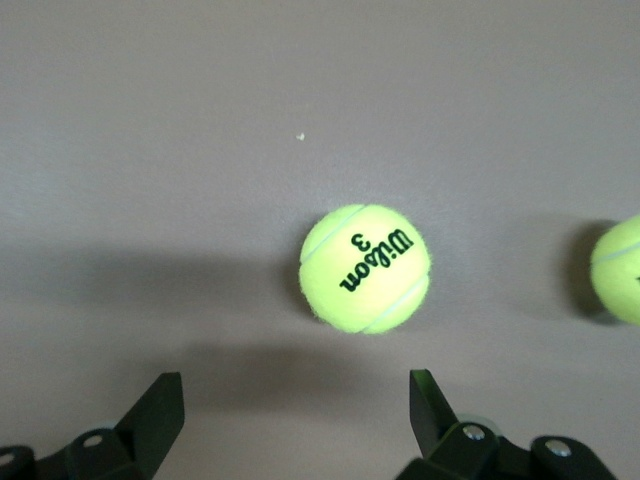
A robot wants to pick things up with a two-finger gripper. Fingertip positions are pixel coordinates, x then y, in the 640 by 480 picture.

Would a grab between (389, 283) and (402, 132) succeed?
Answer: No

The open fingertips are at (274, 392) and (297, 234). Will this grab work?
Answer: No

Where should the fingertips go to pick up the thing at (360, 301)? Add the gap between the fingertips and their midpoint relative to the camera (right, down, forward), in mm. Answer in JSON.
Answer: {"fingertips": [[348, 344], [369, 190]], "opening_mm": 90, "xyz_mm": [22, 14, 224]}

